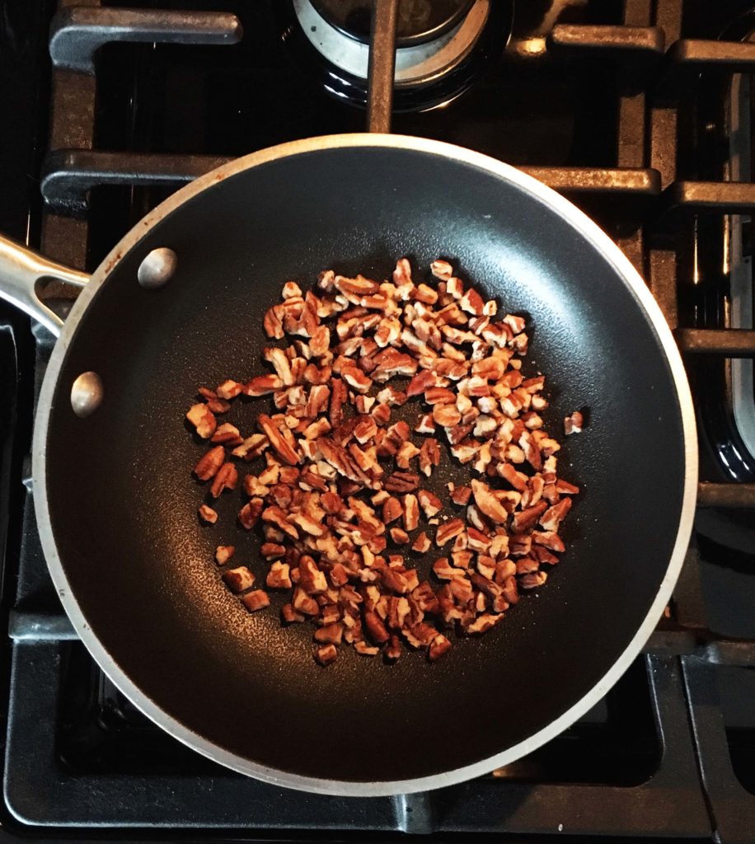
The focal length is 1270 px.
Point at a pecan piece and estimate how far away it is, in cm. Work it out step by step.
Position in the image: (278, 441)
Opposite edges: (259, 415), (295, 465)
Span in the image = sqrt((295 - 259)**2 + (465 - 415)**2) = 62 px
Real span ~ 2.5 cm
Distance = focal length * real span / span in the image = 1270 * 2.5 / 62 = 51.2 cm
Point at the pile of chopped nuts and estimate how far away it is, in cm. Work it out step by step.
Position in the image: (382, 464)
Opposite edges: (375, 282), (399, 654)
Span in the image = sqrt((399 - 375)**2 + (654 - 282)**2) = 373 px
Real span ~ 15.3 cm
Distance = focal length * real span / span in the image = 1270 * 15.3 / 373 = 52.1 cm
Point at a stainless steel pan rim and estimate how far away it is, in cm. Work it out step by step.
Position in the image: (665, 585)
Opposite edges: (164, 727), (579, 210)
Span in the image = sqrt((579 - 164)**2 + (727 - 210)**2) = 663 px
Real span ~ 24.4 cm
Distance = focal length * real span / span in the image = 1270 * 24.4 / 663 = 46.7 cm
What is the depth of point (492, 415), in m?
0.53
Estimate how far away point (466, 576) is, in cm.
52.2
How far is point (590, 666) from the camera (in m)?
0.49
